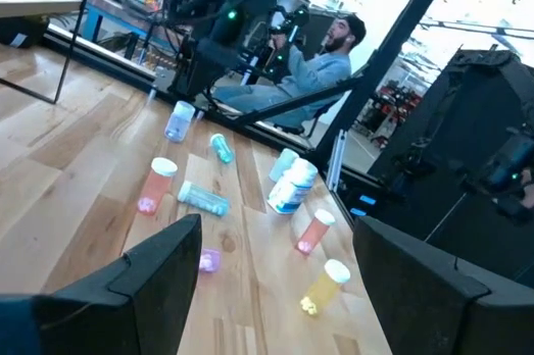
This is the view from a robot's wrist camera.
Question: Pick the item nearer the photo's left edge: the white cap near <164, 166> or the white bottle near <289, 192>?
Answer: the white cap

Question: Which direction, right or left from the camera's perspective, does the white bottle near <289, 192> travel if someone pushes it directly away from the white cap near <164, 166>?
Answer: right

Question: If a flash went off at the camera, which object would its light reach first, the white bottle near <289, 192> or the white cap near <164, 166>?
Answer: the white cap

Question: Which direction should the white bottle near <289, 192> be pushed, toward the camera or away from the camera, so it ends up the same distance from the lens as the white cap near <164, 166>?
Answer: toward the camera

